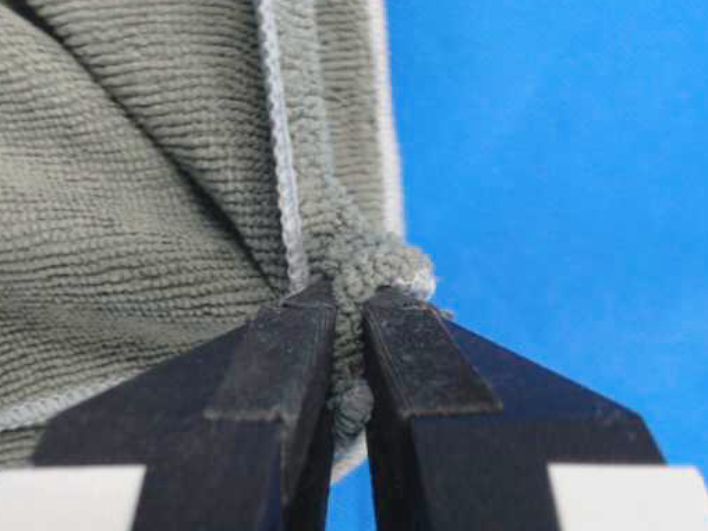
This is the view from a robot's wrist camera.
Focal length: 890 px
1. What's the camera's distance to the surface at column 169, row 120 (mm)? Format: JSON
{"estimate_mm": 176}
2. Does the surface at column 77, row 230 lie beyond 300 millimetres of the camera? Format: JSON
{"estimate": false}
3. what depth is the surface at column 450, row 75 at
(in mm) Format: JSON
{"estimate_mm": 193}
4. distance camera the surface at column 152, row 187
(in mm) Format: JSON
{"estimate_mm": 180}
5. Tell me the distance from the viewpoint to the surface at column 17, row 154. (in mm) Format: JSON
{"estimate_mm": 179}
